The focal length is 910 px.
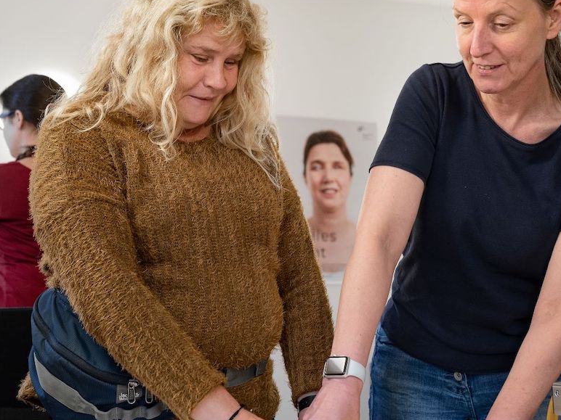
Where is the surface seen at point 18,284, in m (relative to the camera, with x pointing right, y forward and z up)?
(-0.84, 2.95, -0.24)

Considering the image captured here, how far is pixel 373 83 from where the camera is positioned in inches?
221

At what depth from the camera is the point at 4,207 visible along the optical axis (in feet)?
9.52

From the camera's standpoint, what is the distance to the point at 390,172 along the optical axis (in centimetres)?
148

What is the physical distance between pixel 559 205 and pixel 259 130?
50 cm

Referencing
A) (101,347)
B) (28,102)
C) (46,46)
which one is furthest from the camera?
(46,46)

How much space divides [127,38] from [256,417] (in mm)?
621

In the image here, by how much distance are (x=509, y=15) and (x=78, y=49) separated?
12.7 ft

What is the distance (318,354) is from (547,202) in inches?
17.6

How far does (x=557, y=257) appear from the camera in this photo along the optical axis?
1.43 m

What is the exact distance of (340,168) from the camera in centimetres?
540

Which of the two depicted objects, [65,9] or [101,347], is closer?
[101,347]

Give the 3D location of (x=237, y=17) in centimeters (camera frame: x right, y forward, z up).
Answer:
(-7, 143, 30)

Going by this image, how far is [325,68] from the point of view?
5.48 m

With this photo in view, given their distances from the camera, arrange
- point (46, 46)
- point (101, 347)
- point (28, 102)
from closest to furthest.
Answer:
1. point (101, 347)
2. point (28, 102)
3. point (46, 46)

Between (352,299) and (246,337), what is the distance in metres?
0.17

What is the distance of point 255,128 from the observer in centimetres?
152

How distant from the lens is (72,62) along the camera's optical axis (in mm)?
4935

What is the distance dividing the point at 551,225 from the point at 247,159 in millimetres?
500

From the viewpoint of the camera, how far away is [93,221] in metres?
1.25

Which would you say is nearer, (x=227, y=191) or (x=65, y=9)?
(x=227, y=191)

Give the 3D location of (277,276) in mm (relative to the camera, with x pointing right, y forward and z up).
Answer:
(-6, 1547, -113)

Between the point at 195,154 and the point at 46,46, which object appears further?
the point at 46,46
